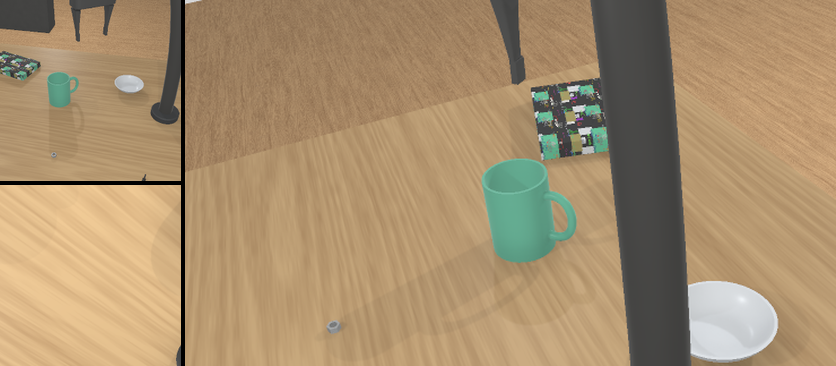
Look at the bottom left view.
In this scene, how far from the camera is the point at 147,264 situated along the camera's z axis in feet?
1.199

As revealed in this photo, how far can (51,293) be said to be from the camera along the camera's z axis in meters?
0.374

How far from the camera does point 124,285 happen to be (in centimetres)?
37.6

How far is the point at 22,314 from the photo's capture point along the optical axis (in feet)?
1.262

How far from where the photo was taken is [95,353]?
0.418 metres

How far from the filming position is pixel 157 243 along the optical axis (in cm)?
35.5

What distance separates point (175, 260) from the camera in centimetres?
36.6

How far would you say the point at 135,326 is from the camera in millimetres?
403
